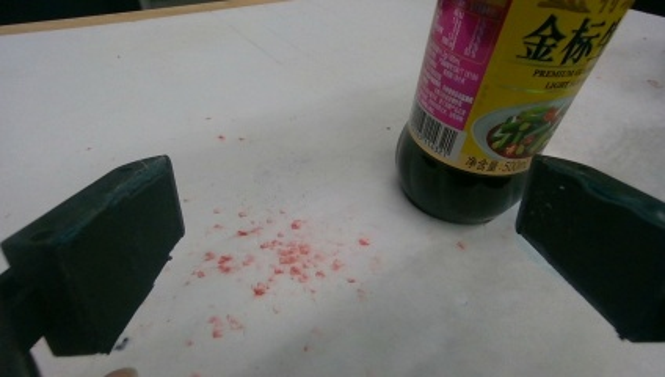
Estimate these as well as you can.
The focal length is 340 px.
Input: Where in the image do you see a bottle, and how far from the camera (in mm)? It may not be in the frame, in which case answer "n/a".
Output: (491, 101), 151 mm
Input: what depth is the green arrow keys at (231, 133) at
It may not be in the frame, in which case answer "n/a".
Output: n/a
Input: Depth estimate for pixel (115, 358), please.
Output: About 131 mm.
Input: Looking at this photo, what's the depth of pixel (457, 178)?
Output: About 181 mm.
